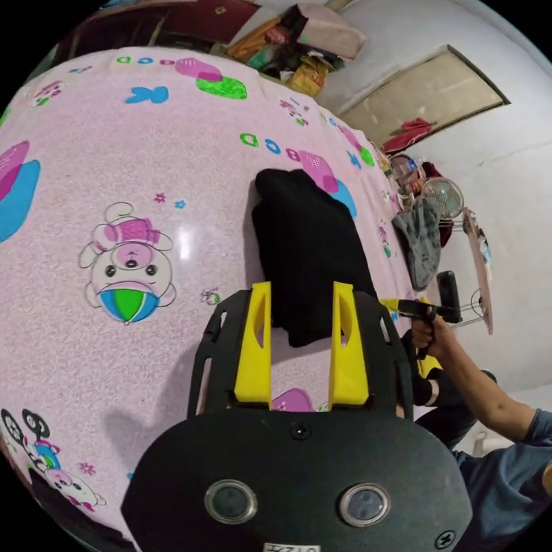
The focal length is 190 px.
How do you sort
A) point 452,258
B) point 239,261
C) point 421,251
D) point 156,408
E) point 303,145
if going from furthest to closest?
point 452,258, point 421,251, point 303,145, point 239,261, point 156,408

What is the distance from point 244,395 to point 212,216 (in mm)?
286

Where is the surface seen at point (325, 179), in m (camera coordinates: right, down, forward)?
(0.142, -0.294, 0.523)

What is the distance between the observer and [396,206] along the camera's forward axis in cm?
94.2

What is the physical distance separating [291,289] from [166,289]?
0.175m

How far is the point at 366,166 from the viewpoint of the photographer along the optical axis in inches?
31.57

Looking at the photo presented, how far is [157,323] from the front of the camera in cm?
21.8

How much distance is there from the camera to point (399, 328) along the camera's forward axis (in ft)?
1.989

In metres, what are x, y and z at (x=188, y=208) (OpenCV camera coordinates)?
(-0.138, -0.105, 0.273)

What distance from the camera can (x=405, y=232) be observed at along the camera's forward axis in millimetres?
777

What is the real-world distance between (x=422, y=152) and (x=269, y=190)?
2.034 m

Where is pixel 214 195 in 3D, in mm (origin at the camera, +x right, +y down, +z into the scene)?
(-108, -138, 304)

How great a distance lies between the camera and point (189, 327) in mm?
240

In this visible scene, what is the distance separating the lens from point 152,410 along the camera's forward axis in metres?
0.180

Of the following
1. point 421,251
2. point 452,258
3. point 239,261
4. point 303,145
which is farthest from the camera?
point 452,258

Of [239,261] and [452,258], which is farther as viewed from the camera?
[452,258]

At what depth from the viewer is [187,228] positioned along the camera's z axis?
0.267 metres

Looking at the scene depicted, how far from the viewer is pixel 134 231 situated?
0.726 ft

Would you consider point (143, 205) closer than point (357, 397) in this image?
No

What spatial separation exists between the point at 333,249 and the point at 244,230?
0.531 feet

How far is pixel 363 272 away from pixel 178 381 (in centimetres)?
39.2

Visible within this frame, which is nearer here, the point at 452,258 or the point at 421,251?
the point at 421,251

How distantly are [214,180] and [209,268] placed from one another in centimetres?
16.2
